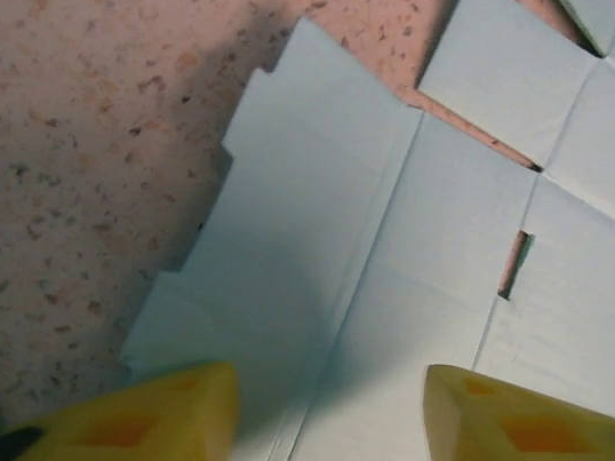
Would you say the spot at pixel (15,251) or the spot at pixel (448,180) is farther from the camera?
spot at pixel (448,180)
Estimate the distance between the camera and the spot at pixel (132,54). (Unit: meters) Number only.
0.098
I want to know how far the spot at pixel (274,452) is from the camera. (Unit: meters) Number only.
0.103
Along the viewing direction, how far away is the spot at pixel (279,158), in meters? Number only.
0.103
How far is the spot at pixel (312,314) from the spot at pixel (132,54), in meters? Number only.
0.071
From the camera, how far is the spot at pixel (165,249), in meters? Number only.
0.100
